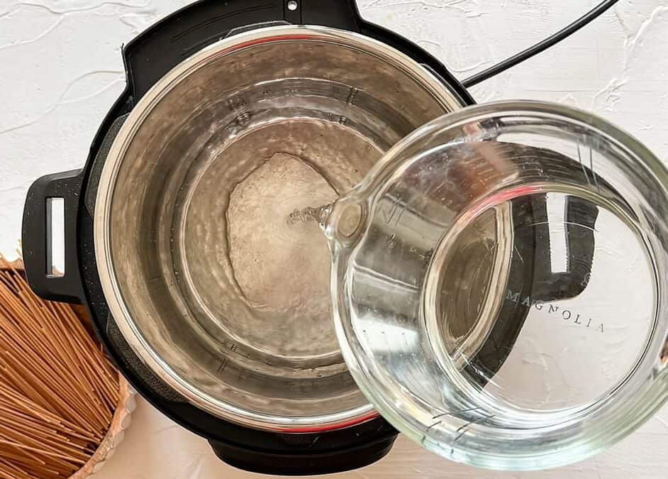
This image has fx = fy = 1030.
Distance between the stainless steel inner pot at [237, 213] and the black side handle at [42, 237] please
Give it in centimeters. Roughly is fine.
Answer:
14
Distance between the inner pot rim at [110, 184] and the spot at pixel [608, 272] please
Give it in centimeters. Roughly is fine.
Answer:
28
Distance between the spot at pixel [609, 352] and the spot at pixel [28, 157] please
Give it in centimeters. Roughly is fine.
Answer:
40
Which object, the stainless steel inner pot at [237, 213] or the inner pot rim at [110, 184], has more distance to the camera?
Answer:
stainless steel inner pot
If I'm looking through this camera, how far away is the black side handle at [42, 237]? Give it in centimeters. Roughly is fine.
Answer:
59
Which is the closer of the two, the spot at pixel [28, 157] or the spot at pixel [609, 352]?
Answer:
spot at pixel [609, 352]
